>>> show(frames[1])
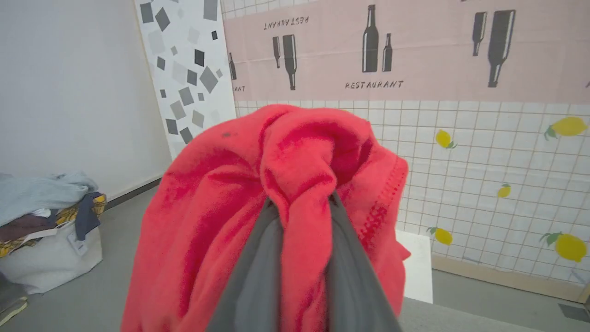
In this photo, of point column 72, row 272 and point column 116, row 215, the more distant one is point column 116, row 215.
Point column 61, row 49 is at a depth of 106.1 cm.
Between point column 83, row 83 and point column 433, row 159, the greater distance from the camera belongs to point column 83, row 83.
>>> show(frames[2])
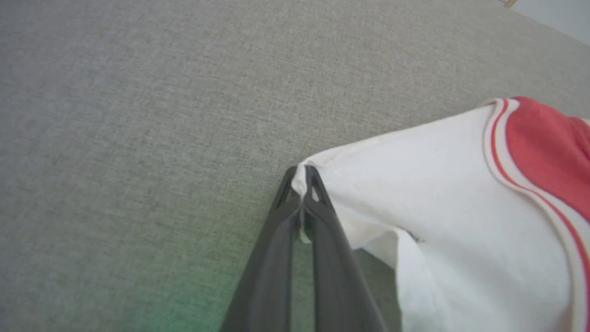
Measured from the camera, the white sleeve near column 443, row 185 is 12.2 cm away.
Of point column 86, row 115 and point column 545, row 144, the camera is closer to point column 86, row 115.
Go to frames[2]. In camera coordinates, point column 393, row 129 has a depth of 12.4 cm.
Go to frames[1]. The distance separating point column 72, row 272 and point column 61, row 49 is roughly 106.5 cm.
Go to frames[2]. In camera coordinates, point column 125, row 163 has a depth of 10.0 cm.
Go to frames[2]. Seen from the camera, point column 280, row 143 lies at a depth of 11.2 cm.
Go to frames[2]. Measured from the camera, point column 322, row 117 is 12.0 cm away.
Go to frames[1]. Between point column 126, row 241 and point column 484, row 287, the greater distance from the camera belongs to point column 126, row 241.
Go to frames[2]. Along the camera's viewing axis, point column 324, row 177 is 11.0 cm out.
